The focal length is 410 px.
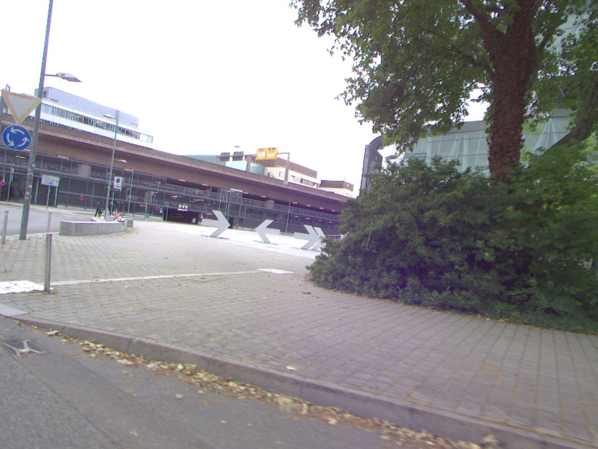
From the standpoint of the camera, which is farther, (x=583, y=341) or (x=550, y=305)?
(x=550, y=305)

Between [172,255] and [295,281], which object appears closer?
[295,281]

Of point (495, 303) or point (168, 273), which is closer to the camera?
point (495, 303)

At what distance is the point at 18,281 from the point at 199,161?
75403 mm

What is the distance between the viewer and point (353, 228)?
11058 mm

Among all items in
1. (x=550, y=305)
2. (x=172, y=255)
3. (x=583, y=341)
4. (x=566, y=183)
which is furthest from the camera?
(x=172, y=255)

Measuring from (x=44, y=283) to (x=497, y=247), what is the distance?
10.5 metres

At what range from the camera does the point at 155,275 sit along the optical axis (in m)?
9.46

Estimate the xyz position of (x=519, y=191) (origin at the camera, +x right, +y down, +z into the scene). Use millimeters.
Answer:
(5550, -793, 10142)

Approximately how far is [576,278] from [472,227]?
255 centimetres

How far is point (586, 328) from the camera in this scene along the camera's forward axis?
8.15 meters

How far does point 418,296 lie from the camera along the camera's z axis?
29.5ft

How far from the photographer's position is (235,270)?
468 inches

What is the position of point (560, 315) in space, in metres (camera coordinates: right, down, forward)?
(5.84, 1.96, 8.91)

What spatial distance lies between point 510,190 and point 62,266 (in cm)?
1120

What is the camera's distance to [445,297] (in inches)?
339

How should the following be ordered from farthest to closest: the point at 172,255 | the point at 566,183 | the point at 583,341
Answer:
the point at 172,255, the point at 566,183, the point at 583,341

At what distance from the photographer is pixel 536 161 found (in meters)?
10.7

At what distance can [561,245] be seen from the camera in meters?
8.71

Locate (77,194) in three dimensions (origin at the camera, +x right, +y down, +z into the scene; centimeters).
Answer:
(-3387, -441, 6540)

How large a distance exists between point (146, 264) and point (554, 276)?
1003 centimetres

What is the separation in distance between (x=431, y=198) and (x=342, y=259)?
107 inches

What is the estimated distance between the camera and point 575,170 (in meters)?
9.47
